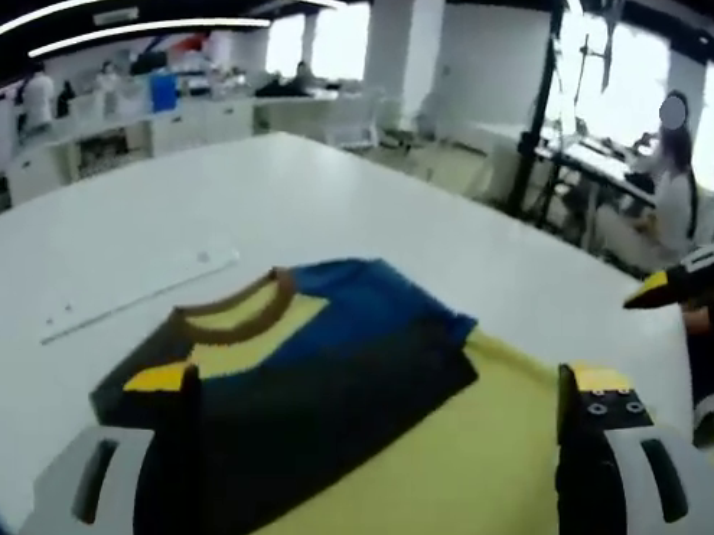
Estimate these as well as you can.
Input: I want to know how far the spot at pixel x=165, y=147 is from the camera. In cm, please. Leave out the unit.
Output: 166.9
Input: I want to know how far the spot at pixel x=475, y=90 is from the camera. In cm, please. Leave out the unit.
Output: 377.4
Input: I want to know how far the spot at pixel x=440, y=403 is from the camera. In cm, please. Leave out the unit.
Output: 22.0
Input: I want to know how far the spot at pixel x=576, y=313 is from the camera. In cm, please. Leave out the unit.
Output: 31.0
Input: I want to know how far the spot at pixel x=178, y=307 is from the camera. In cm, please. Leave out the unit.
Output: 27.1
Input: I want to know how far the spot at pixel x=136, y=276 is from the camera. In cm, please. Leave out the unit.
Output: 30.4
